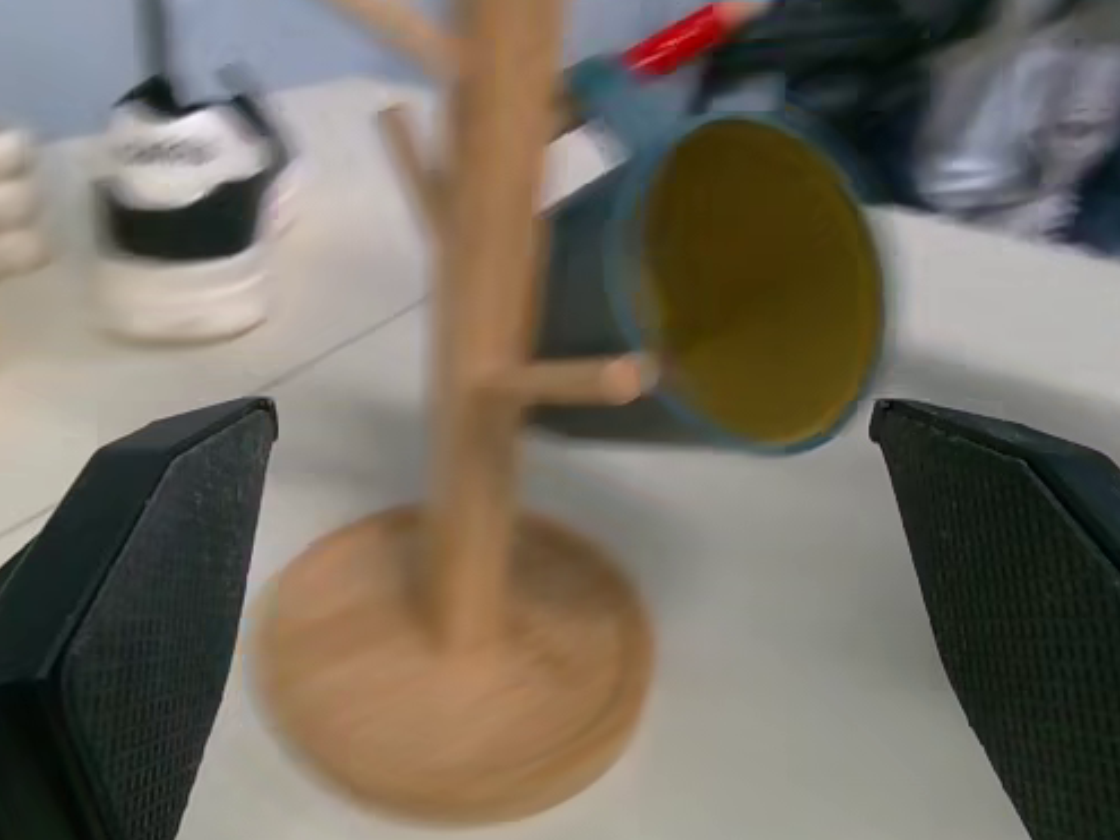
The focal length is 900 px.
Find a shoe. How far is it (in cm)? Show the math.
Pixel: (186, 193)
Opposite edges: (169, 341), (201, 106)
Size in the image = sqrt((201 - 169)^2 + (341 - 106)^2) = 237 px
Actual size: about 11.4 cm
Depth = focal length * actual size / size in the image = 900 * 11.4 / 237 = 43.3 cm
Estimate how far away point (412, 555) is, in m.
0.31
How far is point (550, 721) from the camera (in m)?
0.26
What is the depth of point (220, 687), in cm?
8.4
